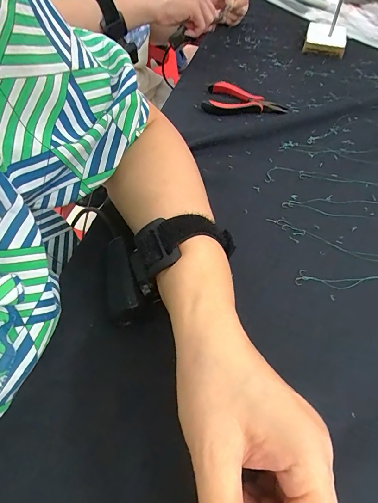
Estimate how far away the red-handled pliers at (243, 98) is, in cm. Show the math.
Edge pixels: (201, 107), (287, 107)
Physical span across the view ≈ 12.1 cm
Apparent span = 287 − 201 = 86 px
Focal length ≈ 320 px
Distance from the camera = focal length × physical span ÷ apparent span = 320 × 12.1 ÷ 86 = 45.0 cm
